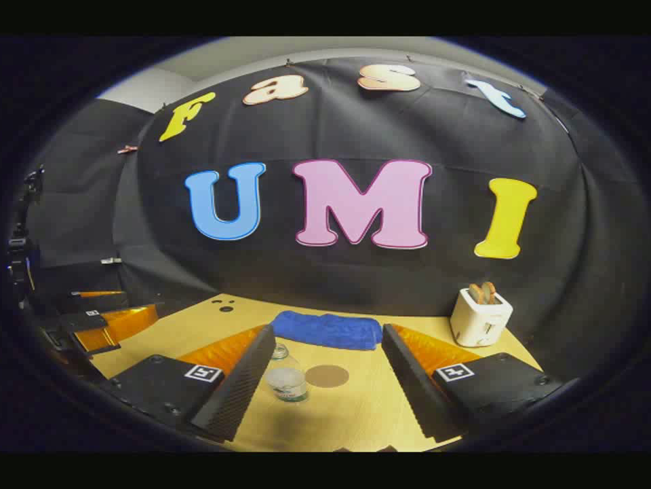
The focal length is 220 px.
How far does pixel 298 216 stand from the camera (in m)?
0.659

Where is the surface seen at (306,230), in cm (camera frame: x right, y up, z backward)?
(-5.9, 4.9, -66.2)

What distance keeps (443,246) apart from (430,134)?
1.271 feet

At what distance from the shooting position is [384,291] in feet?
2.216

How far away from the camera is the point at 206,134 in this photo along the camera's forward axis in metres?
0.653

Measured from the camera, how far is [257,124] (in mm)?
604

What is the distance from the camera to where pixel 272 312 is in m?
0.786

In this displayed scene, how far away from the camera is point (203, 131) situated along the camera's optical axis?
65.1 cm

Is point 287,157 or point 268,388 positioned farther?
point 287,157

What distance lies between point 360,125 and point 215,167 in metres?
0.528

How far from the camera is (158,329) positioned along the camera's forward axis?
56.7 cm

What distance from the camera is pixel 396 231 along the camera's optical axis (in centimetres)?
60.3

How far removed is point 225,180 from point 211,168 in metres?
0.089

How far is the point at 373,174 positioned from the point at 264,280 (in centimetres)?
55.2

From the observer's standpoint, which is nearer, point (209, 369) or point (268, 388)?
point (209, 369)

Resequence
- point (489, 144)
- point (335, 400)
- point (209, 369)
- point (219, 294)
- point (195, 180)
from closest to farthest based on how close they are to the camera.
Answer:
point (209, 369) → point (335, 400) → point (489, 144) → point (195, 180) → point (219, 294)

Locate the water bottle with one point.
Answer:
(287,381)

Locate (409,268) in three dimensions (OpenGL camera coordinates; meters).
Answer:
(0.261, -0.084, -0.630)

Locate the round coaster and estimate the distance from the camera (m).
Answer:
[326,375], 0.433 m
